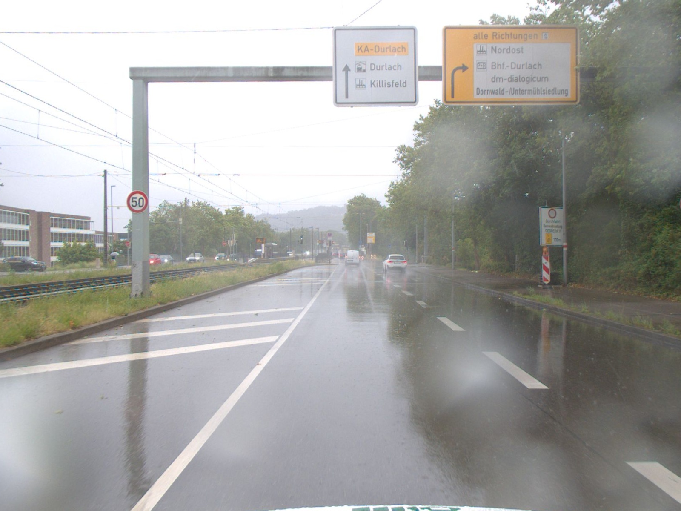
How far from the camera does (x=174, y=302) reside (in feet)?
61.8

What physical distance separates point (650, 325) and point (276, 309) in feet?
30.8

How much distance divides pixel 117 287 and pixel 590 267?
18.7 m

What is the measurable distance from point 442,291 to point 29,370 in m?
11.7

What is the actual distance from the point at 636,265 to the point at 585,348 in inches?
269

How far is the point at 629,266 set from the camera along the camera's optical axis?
23856 millimetres

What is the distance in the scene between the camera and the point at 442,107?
1831 cm

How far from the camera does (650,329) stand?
13372 millimetres

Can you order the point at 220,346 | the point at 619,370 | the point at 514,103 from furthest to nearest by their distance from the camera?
the point at 619,370
the point at 514,103
the point at 220,346

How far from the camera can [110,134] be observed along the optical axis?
18483 millimetres

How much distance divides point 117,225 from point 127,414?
15.9ft

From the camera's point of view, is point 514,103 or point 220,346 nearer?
point 220,346

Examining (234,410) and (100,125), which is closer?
(234,410)

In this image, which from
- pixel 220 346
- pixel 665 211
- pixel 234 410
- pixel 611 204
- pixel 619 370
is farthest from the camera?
pixel 611 204

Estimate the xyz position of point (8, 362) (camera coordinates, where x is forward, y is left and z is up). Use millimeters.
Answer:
(9448, 4452, -1372)

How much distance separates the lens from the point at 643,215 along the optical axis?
27.1 m

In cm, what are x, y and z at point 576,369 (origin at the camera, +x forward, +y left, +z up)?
(2862, -997, -459)

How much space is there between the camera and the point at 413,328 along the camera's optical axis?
1853 centimetres

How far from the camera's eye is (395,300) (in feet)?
60.7

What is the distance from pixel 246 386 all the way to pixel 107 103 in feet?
41.3

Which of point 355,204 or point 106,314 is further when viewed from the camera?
point 355,204

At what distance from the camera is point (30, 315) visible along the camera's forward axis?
13260 millimetres

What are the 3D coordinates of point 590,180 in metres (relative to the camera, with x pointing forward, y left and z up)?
(28.72, -10.60, 3.04)
